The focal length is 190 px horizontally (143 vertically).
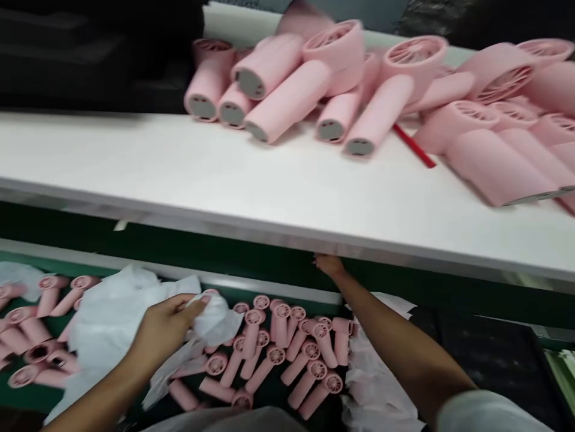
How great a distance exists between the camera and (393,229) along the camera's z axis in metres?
0.149

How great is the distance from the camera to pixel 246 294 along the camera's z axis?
538mm

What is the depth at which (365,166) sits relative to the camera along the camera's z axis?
0.543ft

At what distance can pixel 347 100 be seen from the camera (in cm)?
16.2

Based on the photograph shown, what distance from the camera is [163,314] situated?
0.249 m

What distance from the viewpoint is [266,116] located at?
0.434ft

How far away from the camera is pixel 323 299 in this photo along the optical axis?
23.94 inches

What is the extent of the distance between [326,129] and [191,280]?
21.36 inches

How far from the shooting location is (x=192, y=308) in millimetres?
274

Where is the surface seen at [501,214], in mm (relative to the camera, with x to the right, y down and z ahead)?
(161, -1, 154)

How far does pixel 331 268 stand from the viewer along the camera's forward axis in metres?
0.475

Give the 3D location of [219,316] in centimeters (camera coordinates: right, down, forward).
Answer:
(-10.2, 19.9, 27.2)

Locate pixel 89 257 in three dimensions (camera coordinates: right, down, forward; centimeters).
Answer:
(-59.1, 16.3, 51.4)
